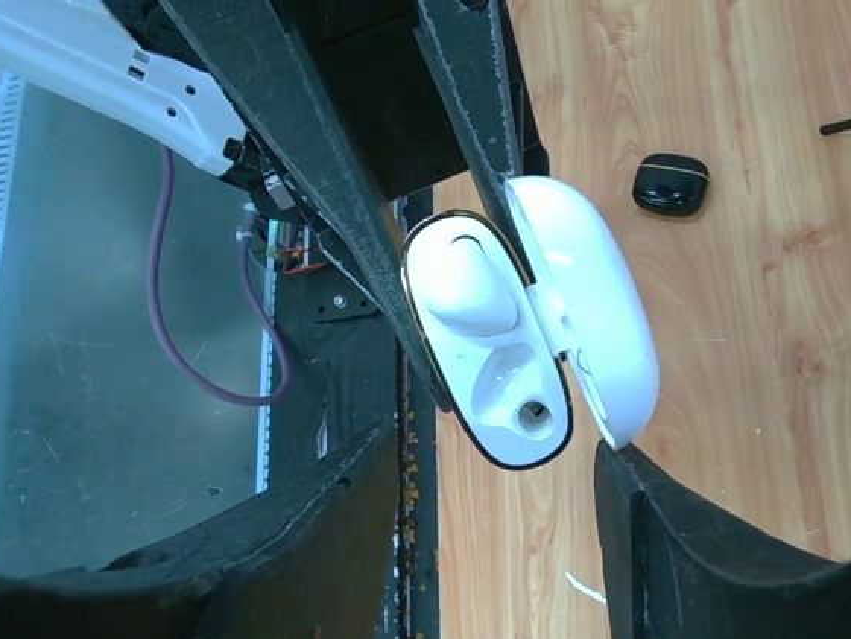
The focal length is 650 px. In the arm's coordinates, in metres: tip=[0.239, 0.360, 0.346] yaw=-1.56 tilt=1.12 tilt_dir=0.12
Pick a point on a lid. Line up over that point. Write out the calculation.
Lid: at (582, 295)
Where the gripper would land: (494, 440)
Gap right in the picture ≈ 0.027 m
Gap up in the picture ≈ 0.020 m
Picture right, in the arm's axes = (cos(yaw), sin(yaw)) = (cos(-1.56), sin(-1.56)) = (0.011, -1.000)
Picture up, in the arm's axes = (-sin(yaw), cos(yaw)) = (1.000, 0.011)
Move = gap right * picture right + gap up * picture up = 0.027 * (0.011, -1.000) + 0.020 * (1.000, 0.011) = (0.020, -0.027) m
New position = tip + move = (0.239, 0.360) + (0.020, -0.027) = (0.259, 0.333) m
Length of the move = sqrt(0.020^2 + (-0.027)^2) = 0.034 m
Lined up already (within 0.02 m)? 0.034 >= 0.02, so no
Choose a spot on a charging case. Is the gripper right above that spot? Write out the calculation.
Charging case: at (515, 315)
Where the gripper would land: (494, 440)
Gap right in the picture ≈ 0.013 m
Gap up in the picture ≈ 0.020 m
Picture right, in the arm's axes = (cos(yaw), sin(yaw)) = (cos(-1.56), sin(-1.56)) = (0.011, -1.000)
Picture up, in the arm's axes = (-sin(yaw), cos(yaw)) = (1.000, 0.011)
Move = gap right * picture right + gap up * picture up = 0.013 * (0.011, -1.000) + 0.020 * (1.000, 0.011) = (0.020, -0.013) m
New position = tip + move = (0.239, 0.360) + (0.020, -0.013) = (0.259, 0.347) m
Length of the move = sqrt(0.020^2 + (-0.013)^2) = 0.024 m
Lined up (within 0.02 m)? 0.024 >= 0.02, so no
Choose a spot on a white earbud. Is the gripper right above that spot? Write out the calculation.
White earbud: at (462, 292)
Where the gripper would land: (494, 440)
Gap right in the picture ≈ 0.004 m
Gap up in the picture ≈ 0.023 m
Picture right, in the arm's axes = (cos(yaw), sin(yaw)) = (cos(-1.56), sin(-1.56)) = (0.011, -1.000)
Picture up, in the arm's axes = (-sin(yaw), cos(yaw)) = (1.000, 0.011)
Move = gap right * picture right + gap up * picture up = 0.004 * (0.011, -1.000) + 0.023 * (1.000, 0.011) = (0.023, -0.004) m
New position = tip + move = (0.239, 0.360) + (0.023, -0.004) = (0.262, 0.356) m
Length of the move = sqrt(0.023^2 + (-0.004)^2) = 0.023 m
Lined up (within 0.02 m)? 0.023 >= 0.02, so no
